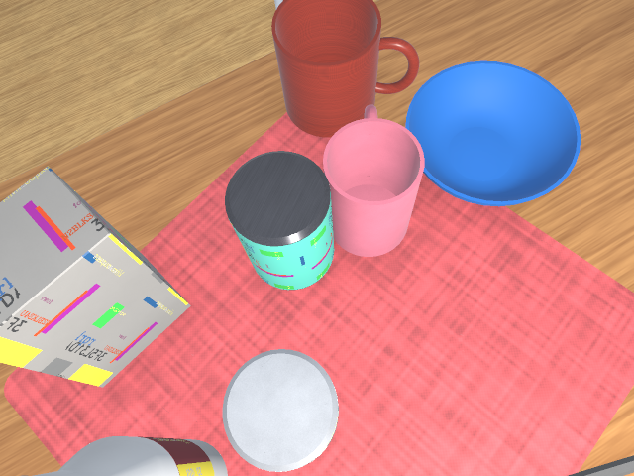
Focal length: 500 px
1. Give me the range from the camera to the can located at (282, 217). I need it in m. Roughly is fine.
0.34
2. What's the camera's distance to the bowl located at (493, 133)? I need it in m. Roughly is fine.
0.48
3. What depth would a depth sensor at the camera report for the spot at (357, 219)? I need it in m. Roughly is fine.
0.37
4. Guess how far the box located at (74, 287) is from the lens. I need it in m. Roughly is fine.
0.29
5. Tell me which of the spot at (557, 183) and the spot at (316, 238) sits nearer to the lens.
spot at (316, 238)
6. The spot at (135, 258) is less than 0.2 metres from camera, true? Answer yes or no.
No.
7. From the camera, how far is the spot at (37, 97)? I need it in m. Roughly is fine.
1.47
